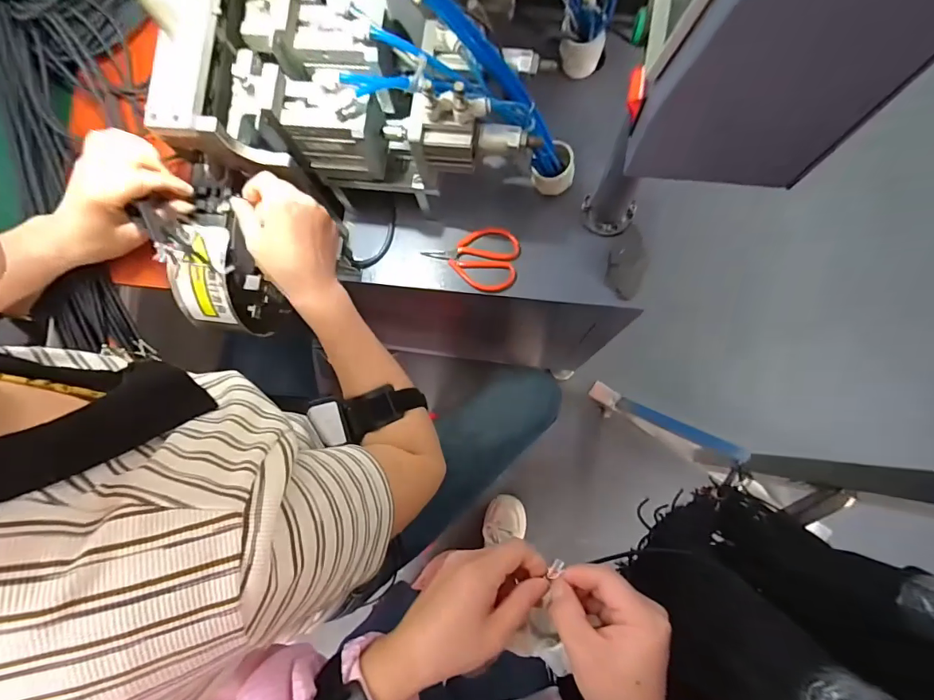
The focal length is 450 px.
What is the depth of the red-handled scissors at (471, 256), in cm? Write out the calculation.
Edges: (421, 253), (521, 252)
True size across the view: about 12.0 cm
Size in the image = sqrt((521 - 421)^2 + (253 - 252)^2) = 100 px
Depth = focal length * true size / size in the image = 450 * 12.0 / 100 = 54.0 cm
